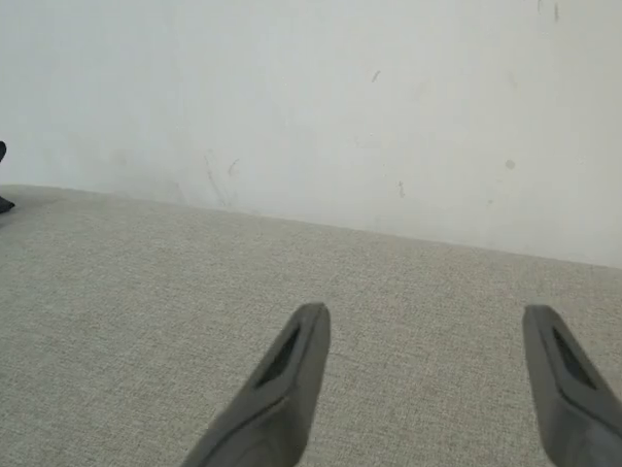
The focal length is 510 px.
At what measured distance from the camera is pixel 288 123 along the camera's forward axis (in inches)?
24.13

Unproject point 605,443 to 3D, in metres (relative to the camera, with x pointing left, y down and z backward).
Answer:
(-0.040, 0.030, -0.063)

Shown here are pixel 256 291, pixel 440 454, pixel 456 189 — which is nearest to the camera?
pixel 440 454

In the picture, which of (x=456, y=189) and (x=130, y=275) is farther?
(x=456, y=189)

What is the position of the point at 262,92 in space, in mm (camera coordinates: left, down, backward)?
(54, -160, -611)

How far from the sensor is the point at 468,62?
479 mm

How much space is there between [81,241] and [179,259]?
103 mm

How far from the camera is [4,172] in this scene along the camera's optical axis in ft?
2.930

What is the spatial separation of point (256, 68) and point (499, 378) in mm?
448

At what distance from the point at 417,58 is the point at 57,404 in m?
0.410

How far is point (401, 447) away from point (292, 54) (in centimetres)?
44.0

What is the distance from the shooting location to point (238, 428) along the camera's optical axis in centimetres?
8.3

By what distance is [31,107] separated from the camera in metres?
0.797

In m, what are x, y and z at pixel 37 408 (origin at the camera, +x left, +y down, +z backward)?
(0.147, 0.096, -0.309)

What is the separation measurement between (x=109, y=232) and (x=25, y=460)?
0.258 meters

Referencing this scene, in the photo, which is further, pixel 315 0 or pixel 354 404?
pixel 315 0

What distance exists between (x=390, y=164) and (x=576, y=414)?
518mm

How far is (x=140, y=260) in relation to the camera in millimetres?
450

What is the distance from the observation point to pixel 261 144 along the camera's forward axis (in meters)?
0.648

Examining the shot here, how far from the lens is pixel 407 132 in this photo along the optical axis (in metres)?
0.547

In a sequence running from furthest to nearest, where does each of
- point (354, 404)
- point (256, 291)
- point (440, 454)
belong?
point (256, 291)
point (354, 404)
point (440, 454)

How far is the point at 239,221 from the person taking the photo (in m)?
0.515

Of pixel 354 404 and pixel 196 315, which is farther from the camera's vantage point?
pixel 196 315
